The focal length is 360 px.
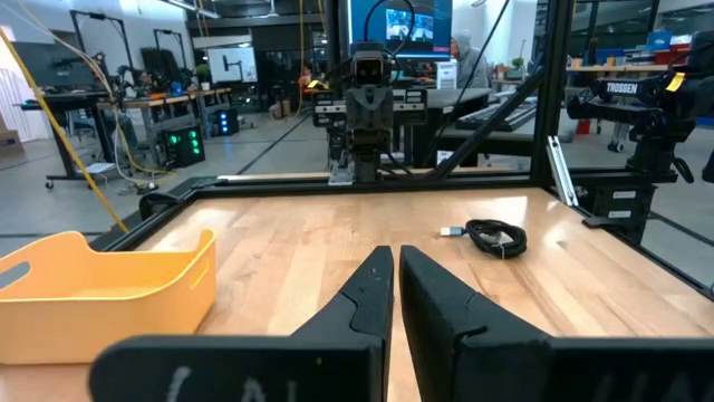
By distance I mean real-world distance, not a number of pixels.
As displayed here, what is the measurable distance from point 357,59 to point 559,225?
1.353ft

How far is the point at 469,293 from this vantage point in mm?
74

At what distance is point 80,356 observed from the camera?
0.309 m

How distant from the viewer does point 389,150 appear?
74.4cm

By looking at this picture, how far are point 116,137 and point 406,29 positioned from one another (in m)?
4.181

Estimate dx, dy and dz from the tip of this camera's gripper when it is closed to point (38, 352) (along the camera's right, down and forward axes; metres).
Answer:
(-0.285, 0.108, 0.197)

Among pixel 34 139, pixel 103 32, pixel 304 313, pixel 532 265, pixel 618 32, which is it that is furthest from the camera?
pixel 34 139

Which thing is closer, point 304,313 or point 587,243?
point 304,313

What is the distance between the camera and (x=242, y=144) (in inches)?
211.83

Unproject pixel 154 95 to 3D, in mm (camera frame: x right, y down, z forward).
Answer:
(-2533, -1338, 4419)

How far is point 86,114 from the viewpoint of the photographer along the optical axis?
4.000m

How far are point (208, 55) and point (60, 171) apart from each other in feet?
8.022

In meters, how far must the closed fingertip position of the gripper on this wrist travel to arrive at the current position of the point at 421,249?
0.414

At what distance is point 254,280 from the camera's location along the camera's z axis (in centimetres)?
45.3

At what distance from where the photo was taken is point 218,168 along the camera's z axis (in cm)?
437.7

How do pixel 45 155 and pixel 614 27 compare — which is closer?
pixel 614 27

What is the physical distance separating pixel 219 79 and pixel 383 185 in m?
5.408

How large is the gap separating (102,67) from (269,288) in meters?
4.784

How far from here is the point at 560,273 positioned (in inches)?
17.20

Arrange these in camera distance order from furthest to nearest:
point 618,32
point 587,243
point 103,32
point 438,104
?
1. point 618,32
2. point 103,32
3. point 438,104
4. point 587,243

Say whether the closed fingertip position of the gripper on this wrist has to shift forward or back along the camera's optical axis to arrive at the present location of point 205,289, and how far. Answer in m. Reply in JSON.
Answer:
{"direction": "forward", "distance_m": 0.262}

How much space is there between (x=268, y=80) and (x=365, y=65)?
5.597 metres

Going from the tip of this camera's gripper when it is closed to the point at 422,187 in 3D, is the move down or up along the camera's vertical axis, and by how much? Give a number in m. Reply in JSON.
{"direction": "up", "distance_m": 0.055}

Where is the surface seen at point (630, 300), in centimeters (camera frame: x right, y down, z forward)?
(28.7, 10.2, 37.9)

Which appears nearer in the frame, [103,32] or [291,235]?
[291,235]

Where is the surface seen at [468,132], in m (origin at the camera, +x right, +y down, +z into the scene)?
(0.297, -0.198, 0.994)

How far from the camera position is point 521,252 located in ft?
1.569
